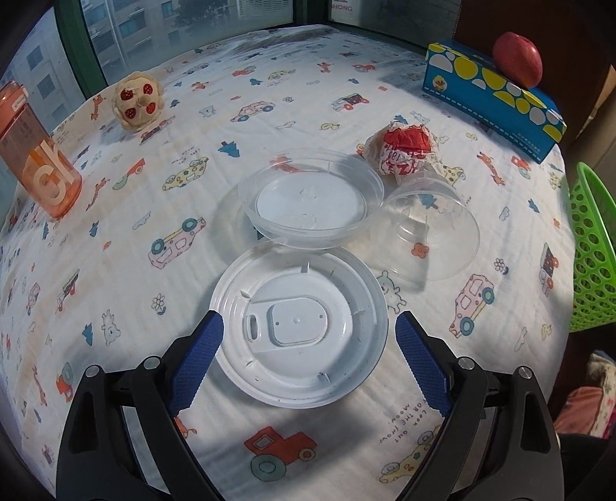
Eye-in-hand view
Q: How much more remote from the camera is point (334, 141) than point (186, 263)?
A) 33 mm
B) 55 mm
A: B
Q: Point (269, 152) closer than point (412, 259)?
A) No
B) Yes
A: A
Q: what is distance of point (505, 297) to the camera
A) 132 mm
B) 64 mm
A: A
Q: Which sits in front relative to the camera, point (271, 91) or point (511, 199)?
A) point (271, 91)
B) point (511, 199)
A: B
